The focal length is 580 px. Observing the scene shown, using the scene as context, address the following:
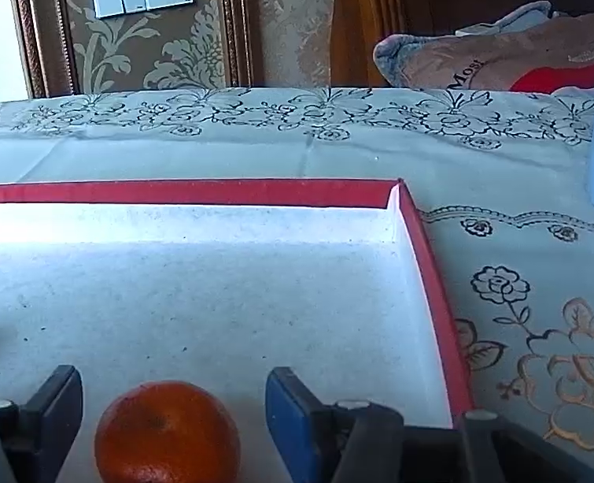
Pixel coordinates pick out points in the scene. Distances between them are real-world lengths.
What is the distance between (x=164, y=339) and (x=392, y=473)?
0.179 m

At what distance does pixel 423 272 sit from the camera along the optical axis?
0.238m

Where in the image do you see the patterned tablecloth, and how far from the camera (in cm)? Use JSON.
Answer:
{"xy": [583, 365], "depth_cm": 22.4}

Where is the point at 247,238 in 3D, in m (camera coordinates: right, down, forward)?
(-0.026, -0.002, 0.303)

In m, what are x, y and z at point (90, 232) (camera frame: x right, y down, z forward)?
(-0.112, -0.005, 0.306)

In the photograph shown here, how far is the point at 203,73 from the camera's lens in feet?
3.313

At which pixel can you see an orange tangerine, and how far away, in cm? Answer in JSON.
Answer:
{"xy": [167, 444], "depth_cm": 15.4}

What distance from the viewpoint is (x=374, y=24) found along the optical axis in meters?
1.096

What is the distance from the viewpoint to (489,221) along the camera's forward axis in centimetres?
33.2

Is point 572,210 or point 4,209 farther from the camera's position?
point 572,210

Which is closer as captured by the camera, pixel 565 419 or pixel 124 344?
pixel 565 419

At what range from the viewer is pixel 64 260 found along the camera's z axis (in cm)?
29.1

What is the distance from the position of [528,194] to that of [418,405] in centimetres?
20.7

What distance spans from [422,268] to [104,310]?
14.2 centimetres

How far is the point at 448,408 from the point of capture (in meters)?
0.183

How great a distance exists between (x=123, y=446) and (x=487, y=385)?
139mm

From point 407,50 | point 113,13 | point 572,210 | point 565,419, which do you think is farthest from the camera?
point 407,50

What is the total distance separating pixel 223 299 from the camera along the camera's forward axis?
264 millimetres

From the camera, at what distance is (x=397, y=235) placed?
0.293 m
